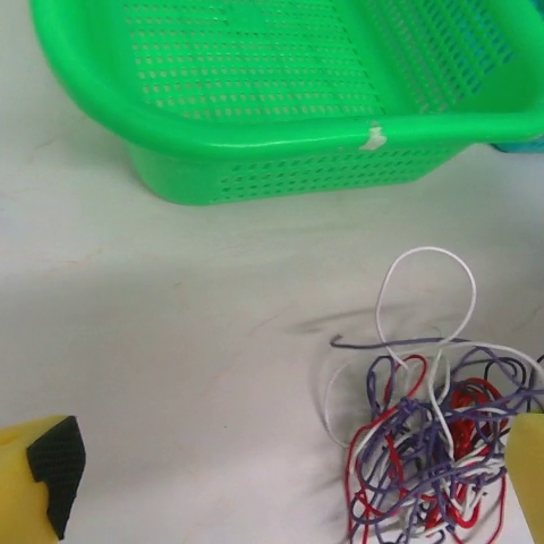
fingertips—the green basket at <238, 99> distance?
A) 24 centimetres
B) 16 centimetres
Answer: A)
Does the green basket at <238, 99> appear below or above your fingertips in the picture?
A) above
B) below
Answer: A)
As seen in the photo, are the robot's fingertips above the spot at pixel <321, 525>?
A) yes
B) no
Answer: A)
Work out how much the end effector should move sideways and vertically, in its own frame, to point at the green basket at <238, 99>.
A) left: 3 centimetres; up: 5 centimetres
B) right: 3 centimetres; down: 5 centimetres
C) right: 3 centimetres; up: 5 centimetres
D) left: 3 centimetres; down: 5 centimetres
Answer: A)
